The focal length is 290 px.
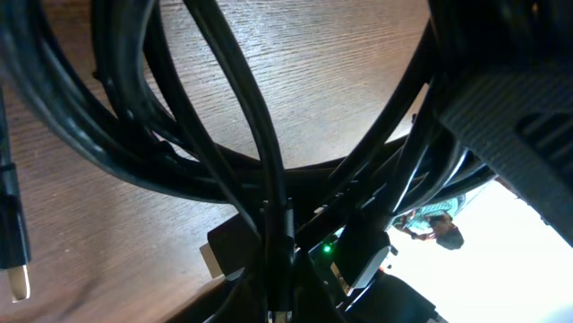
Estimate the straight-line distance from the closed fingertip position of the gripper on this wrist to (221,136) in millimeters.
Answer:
76

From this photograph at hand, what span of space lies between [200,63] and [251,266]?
7.7cm

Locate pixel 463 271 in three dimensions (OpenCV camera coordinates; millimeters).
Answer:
(1186, 736, 1942)

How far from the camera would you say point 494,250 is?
187.0cm

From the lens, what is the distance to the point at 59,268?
0.13 meters

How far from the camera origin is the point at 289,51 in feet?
0.46

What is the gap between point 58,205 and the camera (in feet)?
0.36

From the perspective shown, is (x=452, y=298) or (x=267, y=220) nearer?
(x=267, y=220)

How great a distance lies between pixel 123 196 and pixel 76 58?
2.57 inches

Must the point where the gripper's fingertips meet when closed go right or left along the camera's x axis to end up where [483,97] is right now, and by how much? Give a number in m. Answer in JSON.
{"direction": "right", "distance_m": 0.043}

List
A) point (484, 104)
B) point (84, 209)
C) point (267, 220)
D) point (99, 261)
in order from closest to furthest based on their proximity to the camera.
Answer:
point (484, 104) → point (267, 220) → point (84, 209) → point (99, 261)

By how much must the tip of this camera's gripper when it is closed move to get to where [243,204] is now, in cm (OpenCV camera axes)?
(-1.3, -2.0, 0.1)

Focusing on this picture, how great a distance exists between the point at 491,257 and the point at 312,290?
232.1 cm

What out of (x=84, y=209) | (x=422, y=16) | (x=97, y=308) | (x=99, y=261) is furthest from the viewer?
(x=422, y=16)

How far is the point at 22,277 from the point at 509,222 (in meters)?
2.32

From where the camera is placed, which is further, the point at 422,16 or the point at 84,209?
the point at 422,16

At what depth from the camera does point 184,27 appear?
98mm

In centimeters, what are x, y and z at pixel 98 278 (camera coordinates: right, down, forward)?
(-10.1, 6.2, 15.3)

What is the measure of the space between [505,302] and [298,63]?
2.42 meters

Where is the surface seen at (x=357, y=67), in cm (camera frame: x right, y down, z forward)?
(4.6, -6.2, 19.2)

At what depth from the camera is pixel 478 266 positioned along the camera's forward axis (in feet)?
6.26

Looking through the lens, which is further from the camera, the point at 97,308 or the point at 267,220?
the point at 97,308

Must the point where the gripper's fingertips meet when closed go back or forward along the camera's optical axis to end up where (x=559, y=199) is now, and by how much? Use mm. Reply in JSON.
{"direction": "back", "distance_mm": 31}

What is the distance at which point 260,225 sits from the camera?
9.6 centimetres

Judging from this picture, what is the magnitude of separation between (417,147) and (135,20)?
8.4 cm

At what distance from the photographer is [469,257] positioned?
192.8 centimetres

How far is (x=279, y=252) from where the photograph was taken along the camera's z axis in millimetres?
86
